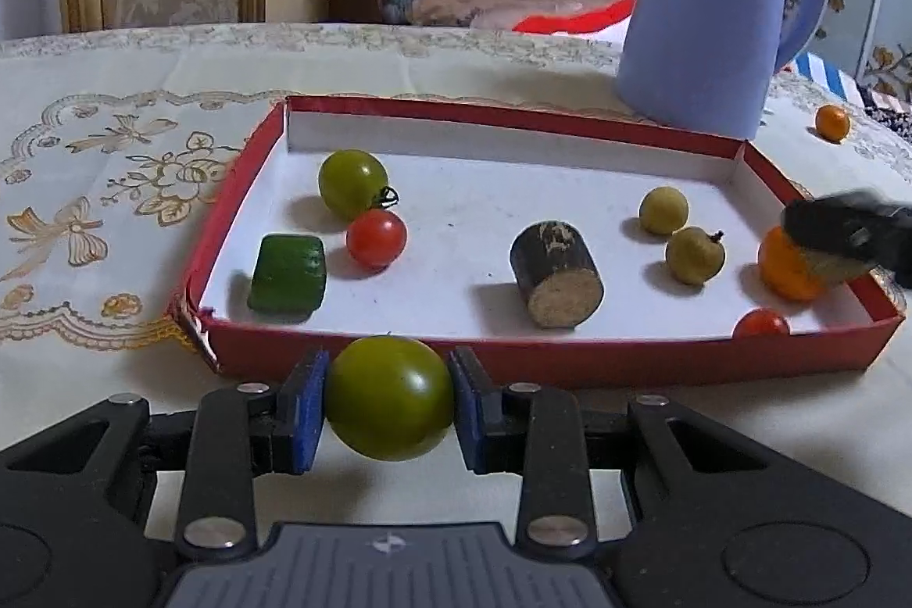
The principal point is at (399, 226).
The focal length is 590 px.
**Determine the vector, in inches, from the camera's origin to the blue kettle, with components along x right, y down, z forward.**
[10.7, -6.0, 16.8]

